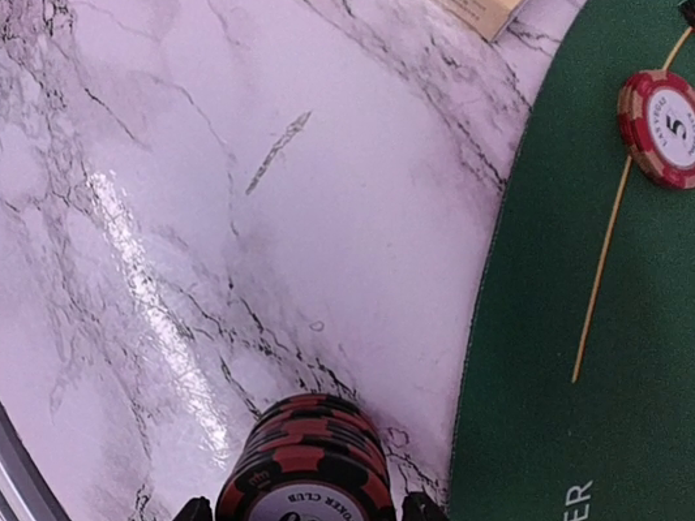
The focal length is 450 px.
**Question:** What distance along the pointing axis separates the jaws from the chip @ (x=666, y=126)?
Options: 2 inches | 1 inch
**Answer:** 2 inches

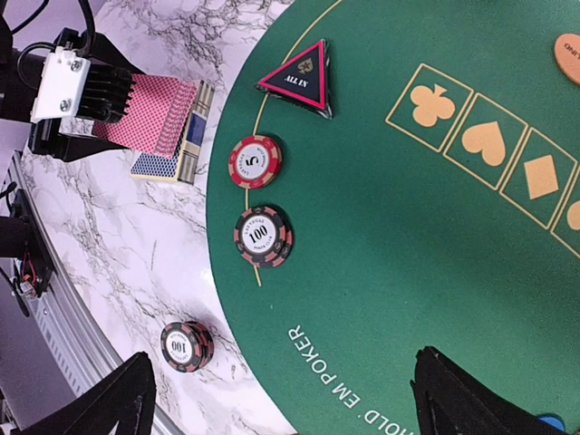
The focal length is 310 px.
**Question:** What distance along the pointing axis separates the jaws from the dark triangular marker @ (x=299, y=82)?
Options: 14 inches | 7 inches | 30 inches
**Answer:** 7 inches

